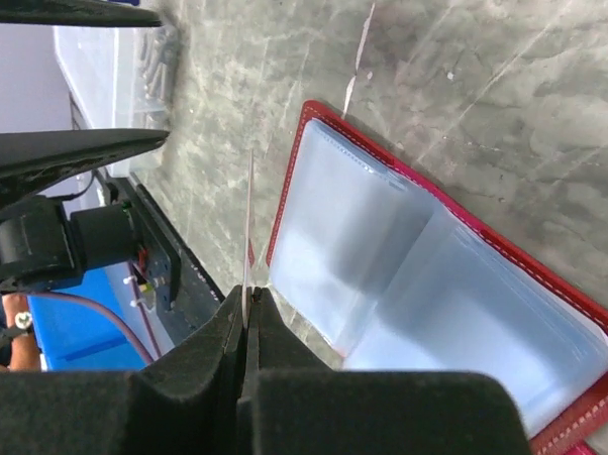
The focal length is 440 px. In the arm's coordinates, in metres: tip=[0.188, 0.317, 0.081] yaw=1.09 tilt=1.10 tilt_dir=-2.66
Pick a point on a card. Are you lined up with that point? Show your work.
Card: at (249, 222)
Spot straight below the gripper: (387, 258)
Offset right in the image ≈ -0.116 m
Offset up in the image ≈ -0.014 m (measured parallel to the ground, though from here the point appears above the landing spot)
Image right, in the arm's axes = (cos(yaw), sin(yaw)) = (cos(1.09), sin(1.09)) = (0.462, 0.887)
Image up, in the arm's axes = (-sin(yaw), cos(yaw)) = (-0.887, 0.462)
Move = offset right × image right + offset up × image up = -0.116 × (0.462, 0.887) + (-0.014) × (-0.887, 0.462) = (-0.041, -0.109) m
New position = tip + move = (0.188, 0.317) + (-0.041, -0.109) = (0.147, 0.208) m
Length of the move = √((-0.041)² + (-0.109)²) = 0.116 m
Lined up (within 0.02 m)? 0.116 ≥ 0.02, so no
